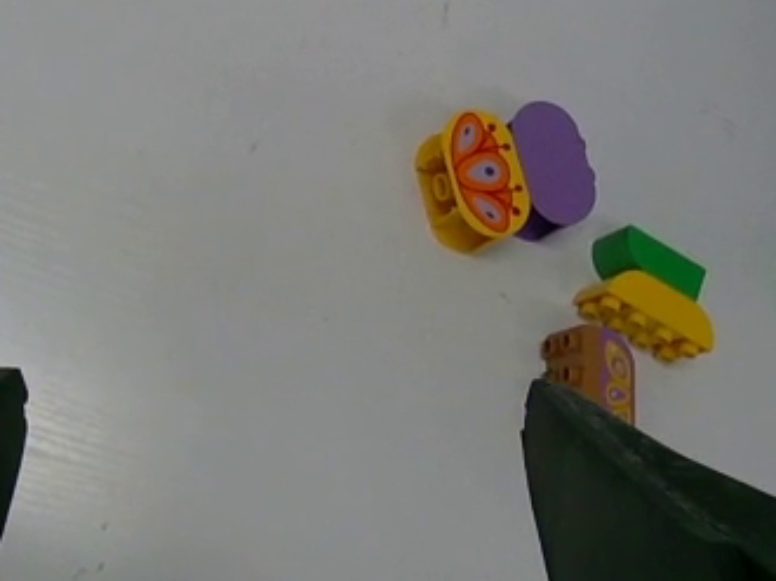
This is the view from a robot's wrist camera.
Which side should I shove the green brick at (621, 250) from, right or left, so it slides out of the frame across the closer side edge? Left
Turned upside down by a half turn, would the image show the yellow lego at (669, 325) in its left half? Yes
